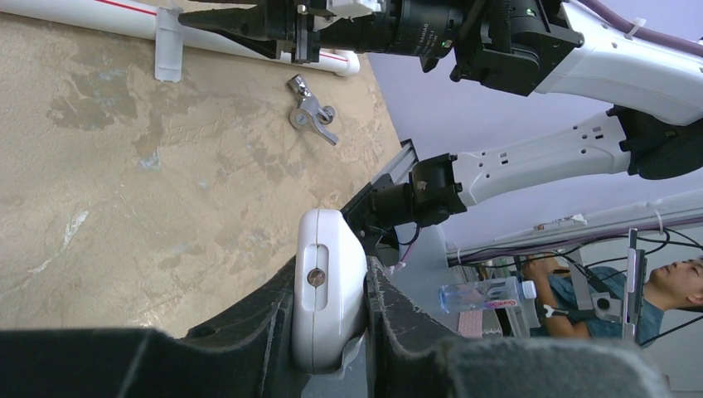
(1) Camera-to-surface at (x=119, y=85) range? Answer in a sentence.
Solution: The surface at (x=119, y=85) appears at a camera distance of 26.2 centimetres.
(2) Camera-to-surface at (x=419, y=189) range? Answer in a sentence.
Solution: The surface at (x=419, y=189) appears at a camera distance of 50.7 centimetres.
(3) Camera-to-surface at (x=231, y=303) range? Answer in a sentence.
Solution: The surface at (x=231, y=303) appears at a camera distance of 30.2 centimetres.
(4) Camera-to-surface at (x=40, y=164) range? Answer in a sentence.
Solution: The surface at (x=40, y=164) appears at a camera distance of 20.9 centimetres.
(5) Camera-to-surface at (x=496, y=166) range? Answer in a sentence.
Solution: The surface at (x=496, y=166) appears at a camera distance of 46.3 centimetres.
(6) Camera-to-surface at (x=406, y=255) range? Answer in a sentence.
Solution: The surface at (x=406, y=255) appears at a camera distance of 63.2 centimetres.
